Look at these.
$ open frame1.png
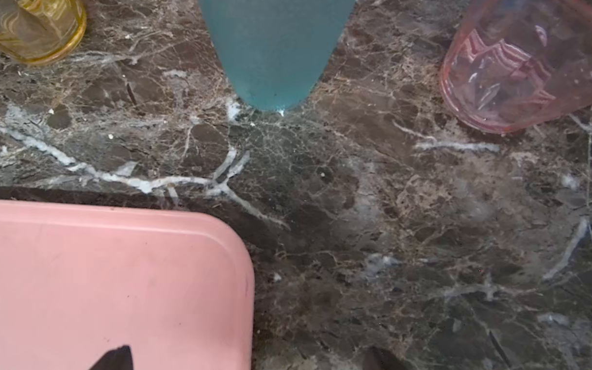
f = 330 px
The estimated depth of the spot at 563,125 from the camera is 22 cm.
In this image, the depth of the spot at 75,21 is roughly 20 cm.
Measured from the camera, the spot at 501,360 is 18 cm away.
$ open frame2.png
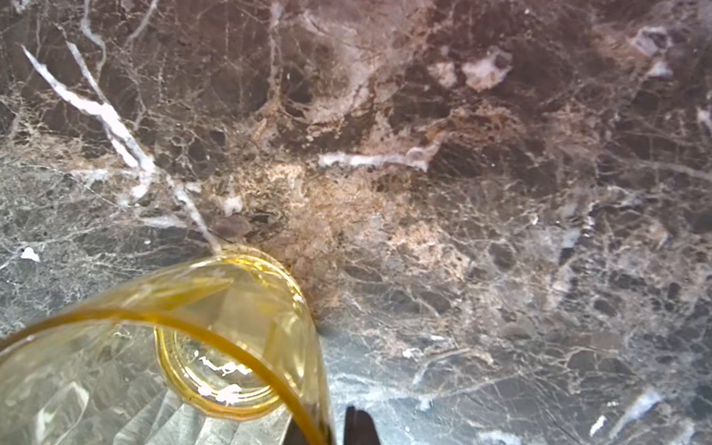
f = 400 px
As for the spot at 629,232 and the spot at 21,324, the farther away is the spot at 21,324.
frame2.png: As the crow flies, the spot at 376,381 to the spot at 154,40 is 16 cm.
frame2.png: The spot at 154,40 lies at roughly 16 cm from the camera.
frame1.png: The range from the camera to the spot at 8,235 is 17 cm.
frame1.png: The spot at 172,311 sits 17 cm from the camera.
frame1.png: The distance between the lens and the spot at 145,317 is 17 cm.
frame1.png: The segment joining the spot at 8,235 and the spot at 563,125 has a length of 34 cm.
